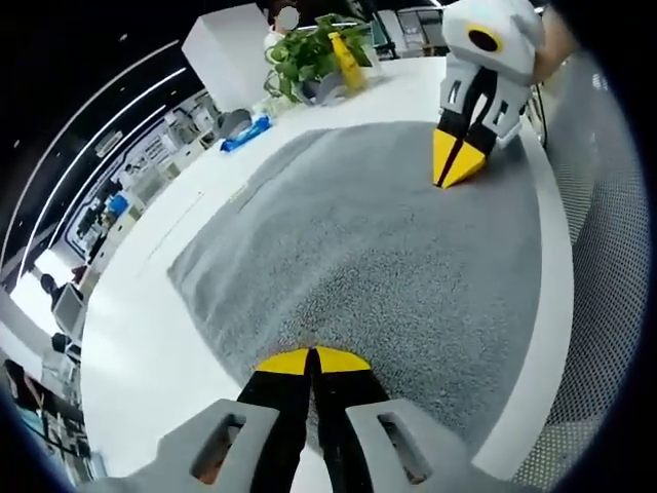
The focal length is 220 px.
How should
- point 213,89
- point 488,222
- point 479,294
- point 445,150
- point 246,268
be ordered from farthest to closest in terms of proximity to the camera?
point 213,89, point 246,268, point 445,150, point 488,222, point 479,294

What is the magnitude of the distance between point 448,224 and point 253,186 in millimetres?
266

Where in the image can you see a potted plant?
(308, 57)

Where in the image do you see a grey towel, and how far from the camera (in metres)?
[359,257], 0.151 metres

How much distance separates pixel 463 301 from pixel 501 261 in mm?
41

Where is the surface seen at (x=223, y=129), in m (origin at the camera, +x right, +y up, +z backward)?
(-0.284, 0.350, -0.519)

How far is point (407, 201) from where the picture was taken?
166 mm

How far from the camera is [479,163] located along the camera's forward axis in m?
0.128

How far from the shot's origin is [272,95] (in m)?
0.581

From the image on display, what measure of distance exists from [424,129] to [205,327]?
1.089 ft

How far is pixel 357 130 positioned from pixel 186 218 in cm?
35.0

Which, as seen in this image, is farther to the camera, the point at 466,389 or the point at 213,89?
the point at 213,89

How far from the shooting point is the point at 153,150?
3971mm

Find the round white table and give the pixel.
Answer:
(144, 339)

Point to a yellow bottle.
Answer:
[346, 62]

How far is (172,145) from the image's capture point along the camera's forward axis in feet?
8.478

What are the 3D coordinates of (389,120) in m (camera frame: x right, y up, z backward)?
(0.111, 0.207, -0.291)

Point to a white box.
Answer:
[231,51]

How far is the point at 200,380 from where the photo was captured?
0.135 m

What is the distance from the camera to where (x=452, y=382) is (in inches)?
3.14

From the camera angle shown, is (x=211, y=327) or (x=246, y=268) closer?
(x=211, y=327)

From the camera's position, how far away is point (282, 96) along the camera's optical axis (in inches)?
22.69
